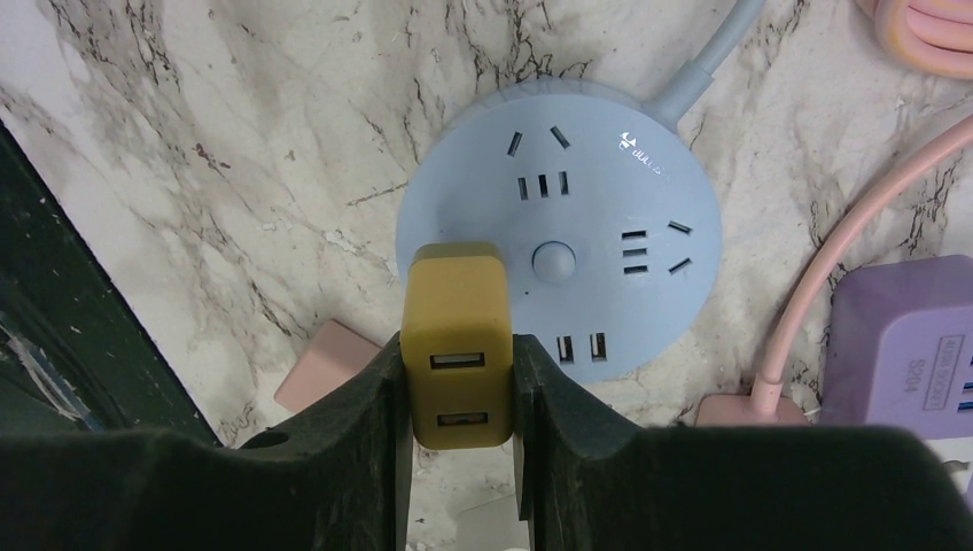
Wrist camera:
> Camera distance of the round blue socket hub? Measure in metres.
Close to 0.165m.
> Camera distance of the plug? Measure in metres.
Close to 0.118m.
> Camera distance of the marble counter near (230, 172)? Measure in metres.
Close to 0.192m.
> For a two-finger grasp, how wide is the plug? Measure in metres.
The plug: about 0.025m.
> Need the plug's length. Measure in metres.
Approximately 0.053m.
